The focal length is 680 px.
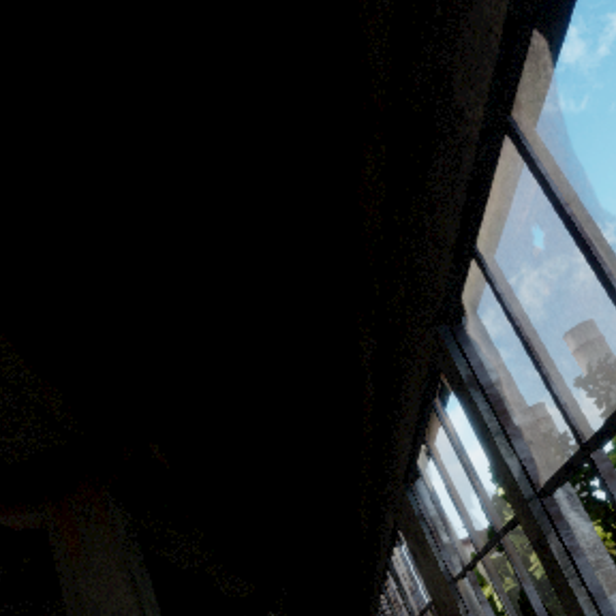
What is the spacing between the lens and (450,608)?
316 inches

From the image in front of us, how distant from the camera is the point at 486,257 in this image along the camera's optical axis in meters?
3.83

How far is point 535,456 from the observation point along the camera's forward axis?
423cm

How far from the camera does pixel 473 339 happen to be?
468 centimetres

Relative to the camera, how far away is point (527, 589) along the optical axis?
4.97 meters

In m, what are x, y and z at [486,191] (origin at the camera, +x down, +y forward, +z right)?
(-0.52, 3.49, 0.87)

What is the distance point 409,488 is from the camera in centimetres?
823

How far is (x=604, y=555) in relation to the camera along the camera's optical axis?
153 inches

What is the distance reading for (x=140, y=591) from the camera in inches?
171

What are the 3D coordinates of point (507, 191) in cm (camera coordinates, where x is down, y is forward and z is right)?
(-55, 368, 103)

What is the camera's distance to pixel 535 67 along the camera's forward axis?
3.00m
